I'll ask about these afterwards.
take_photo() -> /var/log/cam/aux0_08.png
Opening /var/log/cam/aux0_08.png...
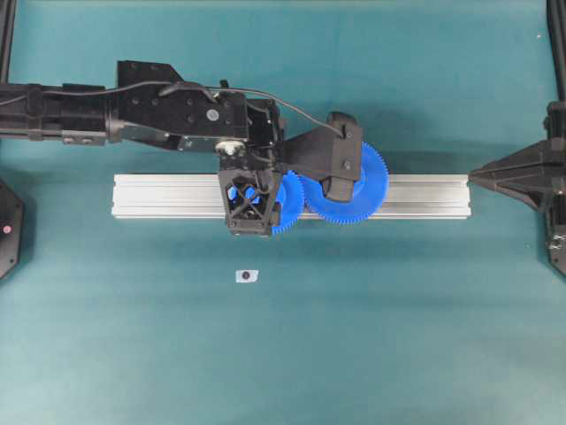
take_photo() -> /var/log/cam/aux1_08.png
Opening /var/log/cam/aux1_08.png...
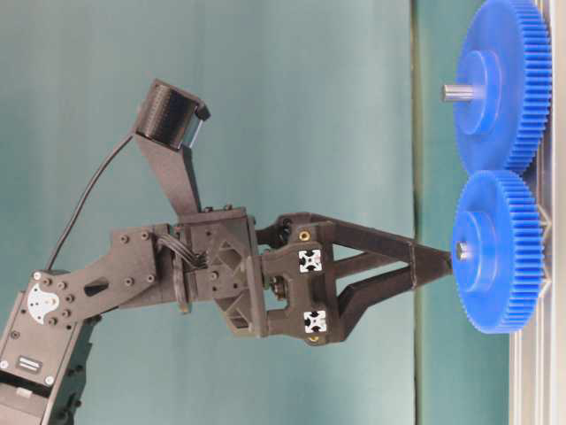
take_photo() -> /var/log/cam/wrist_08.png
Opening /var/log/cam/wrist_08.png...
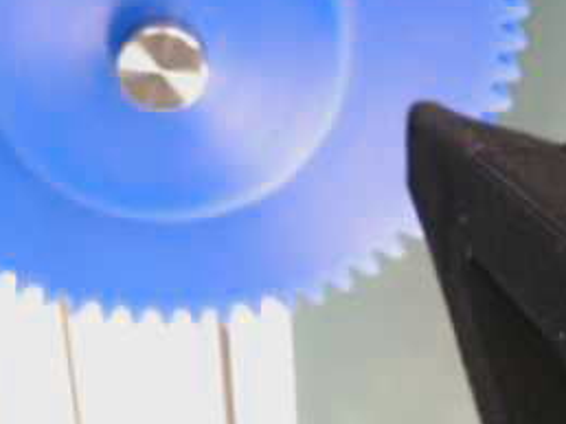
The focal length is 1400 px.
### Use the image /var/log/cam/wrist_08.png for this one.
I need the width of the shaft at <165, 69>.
Around 1.2 cm

